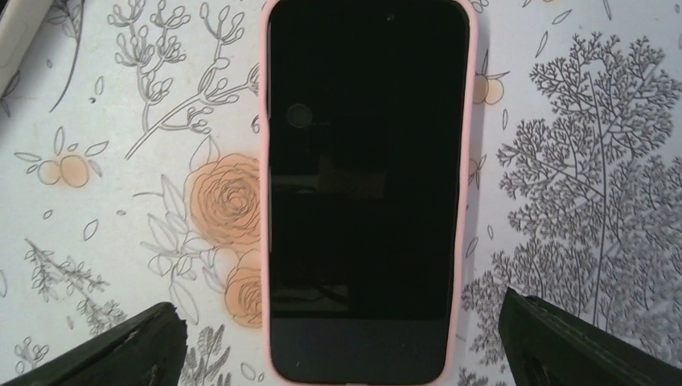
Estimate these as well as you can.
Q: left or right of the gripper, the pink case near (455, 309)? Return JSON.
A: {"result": "right"}
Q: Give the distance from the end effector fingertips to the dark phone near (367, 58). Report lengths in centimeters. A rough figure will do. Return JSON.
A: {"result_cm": 9}
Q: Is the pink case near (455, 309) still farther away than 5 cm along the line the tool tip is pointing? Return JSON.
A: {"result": false}
